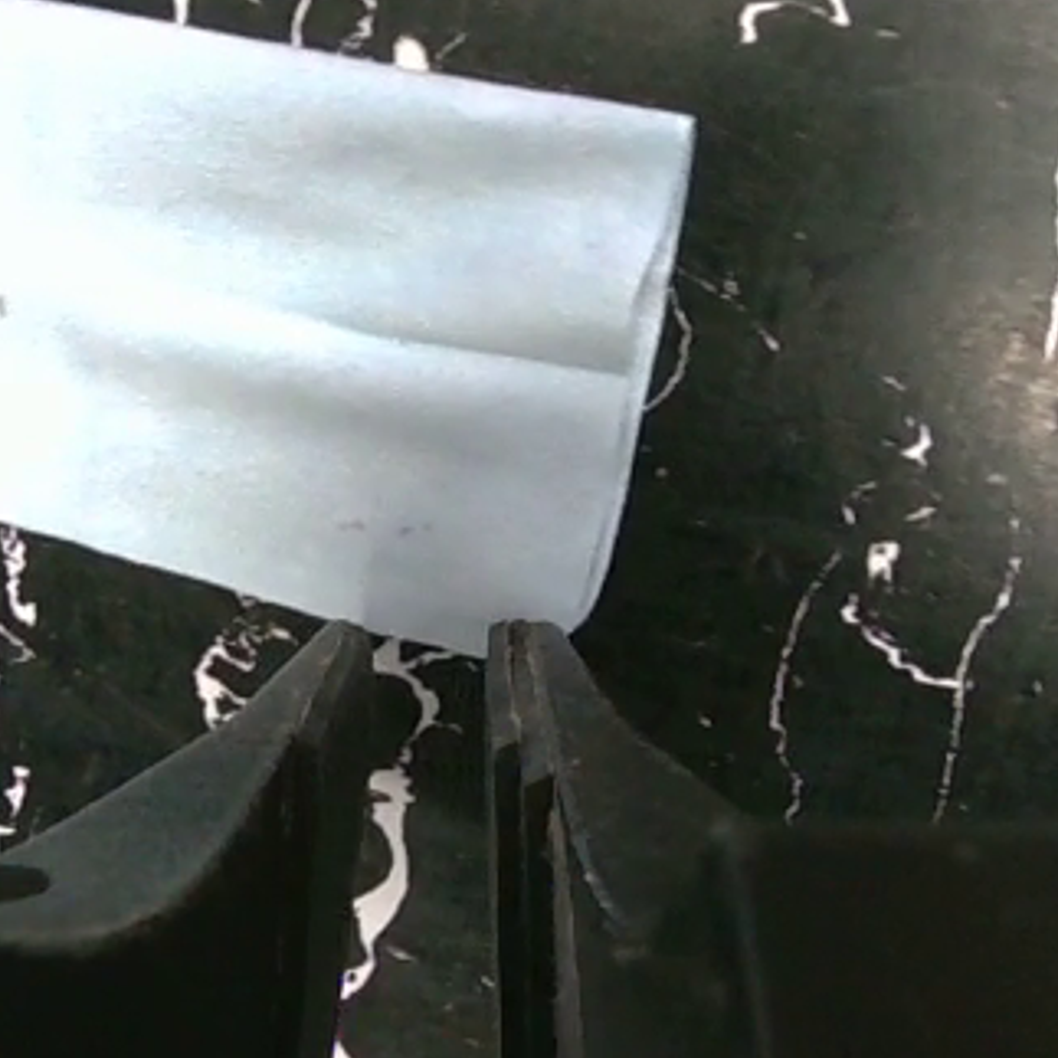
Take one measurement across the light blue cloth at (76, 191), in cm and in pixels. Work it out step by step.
Actual size ~ 6.4 cm
Opposite edges: (16, 522), (109, 13)
Apparent size = sqrt((109 - 16)**2 + (522 - 13)**2) = 517 px
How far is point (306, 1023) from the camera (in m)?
0.099
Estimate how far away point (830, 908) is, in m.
0.034
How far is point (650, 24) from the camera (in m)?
0.127
